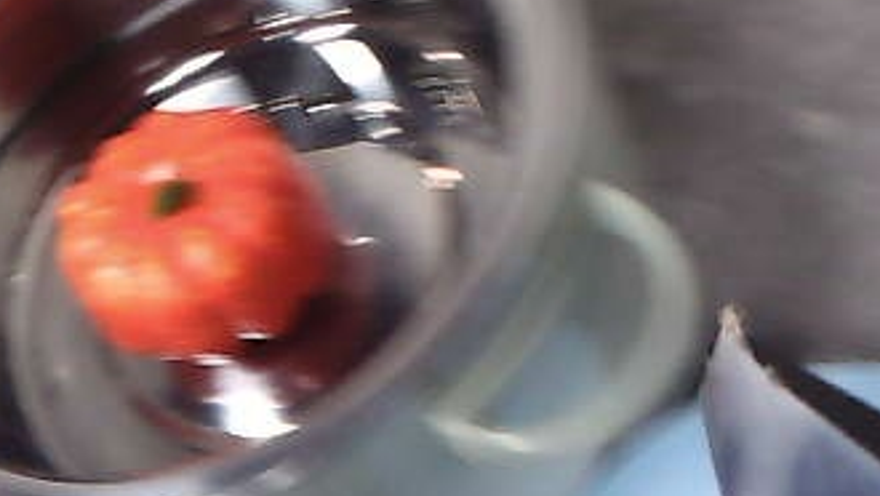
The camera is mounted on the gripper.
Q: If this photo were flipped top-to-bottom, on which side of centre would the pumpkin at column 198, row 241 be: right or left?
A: Left
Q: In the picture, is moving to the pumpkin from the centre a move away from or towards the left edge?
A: Towards
